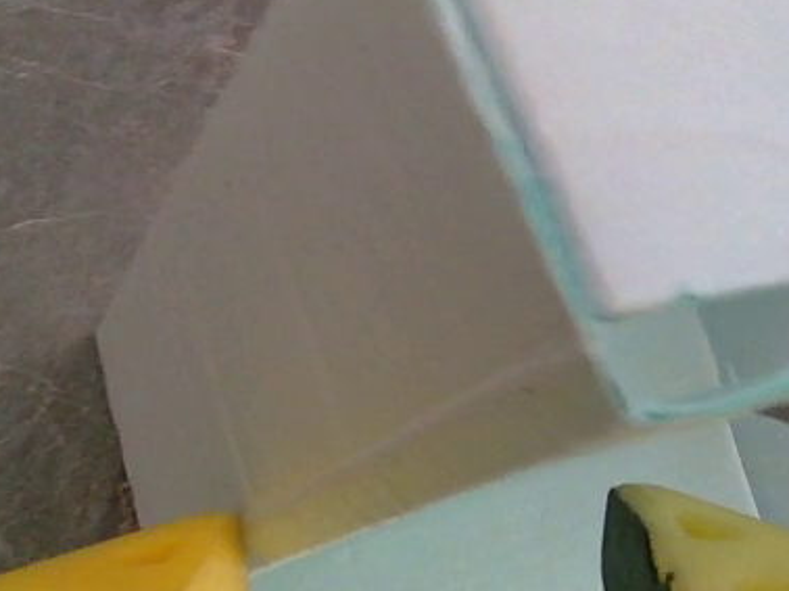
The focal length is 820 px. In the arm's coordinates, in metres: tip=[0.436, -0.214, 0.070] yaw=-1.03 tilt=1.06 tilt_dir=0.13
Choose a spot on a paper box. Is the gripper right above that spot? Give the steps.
Paper box: pixel (552, 140)
Spot straight below the gripper: (238, 564)
Error right in the picture ≈ -0.024 m (measured in the arm's xy plane; from this camera angle, the point appears right of the landing spot)
Error up in the picture ≈ 0.017 m
Picture right, in the arm's axes = (cos(yaw), sin(yaw)) = (cos(-1.03), sin(-1.03)) = (0.515, -0.857)
Picture up, in the arm's axes = (-sin(yaw), cos(yaw)) = (0.857, 0.515)
Move = error right * picture right + error up * picture up = -0.024 * (0.515, -0.857) + 0.017 * (0.857, 0.515) = (0.002, 0.029) m
Goal = tip + move = (0.436, -0.214) + (0.002, 0.029) = (0.438, -0.185) m
Length of the move = sqrt(0.002^2 + 0.029^2) = 0.029 m
Lined up (within 0.02 m)? 0.029 >= 0.02, so no
